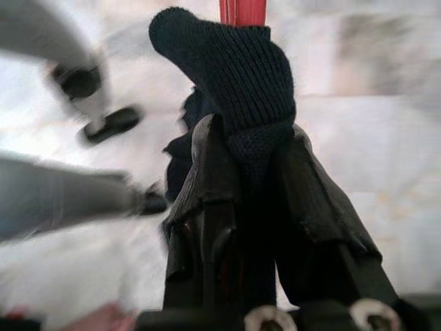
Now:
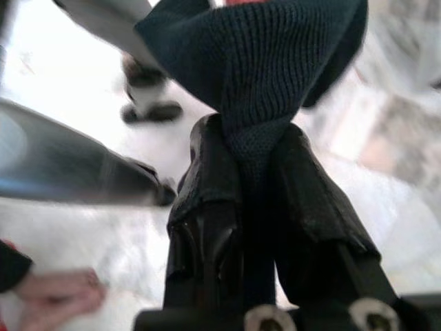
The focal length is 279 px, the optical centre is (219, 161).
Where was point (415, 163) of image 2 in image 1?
[391, 72]
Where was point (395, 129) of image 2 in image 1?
[358, 47]
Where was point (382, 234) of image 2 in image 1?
[386, 154]
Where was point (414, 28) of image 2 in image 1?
out of view
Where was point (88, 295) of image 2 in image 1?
out of view
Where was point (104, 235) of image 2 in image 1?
[111, 264]
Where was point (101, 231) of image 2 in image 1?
[107, 261]
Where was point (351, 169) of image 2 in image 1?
[330, 103]
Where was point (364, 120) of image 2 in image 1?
[325, 50]
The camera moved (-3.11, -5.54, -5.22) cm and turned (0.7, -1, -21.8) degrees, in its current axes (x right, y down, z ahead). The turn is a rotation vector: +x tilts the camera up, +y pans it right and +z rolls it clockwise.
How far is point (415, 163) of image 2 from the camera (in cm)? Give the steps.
Match in image 1: (391, 72)
Lens distortion: small
Corrected for the turn = (391, 72) rotated by (-0.7, 1, 21.8) degrees = (418, 146)
Disparity in y = 146 - 163 = -17 px
Pixels from centre = 146 - 161 = -15 px
Depth = (focal length * move down - pixels from centre * move ahead) / disparity = (279 * (-5.54) - (-15) * (-5.22)) / (-17) = (-1545.66 - 78.3) / (-17) = -1623.96 / (-17) = 95.5 cm
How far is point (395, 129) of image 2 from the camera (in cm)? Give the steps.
Match in image 1: (358, 47)
Lens distortion: small
Corrected for the turn = (358, 47) rotated by (-0.7, 1, 21.8) degrees = (396, 111)
Disparity in y = 111 - 129 = -18 px
Pixels from centre = 111 - 161 = -50 px
Depth = (focal length * move down - pixels from centre * move ahead) / disparity = (279 * (-5.54) - (-50) * (-5.22)) / (-18) = (-1545.66 - 261) / (-18) = -1806.66 / (-18) = 100.4 cm
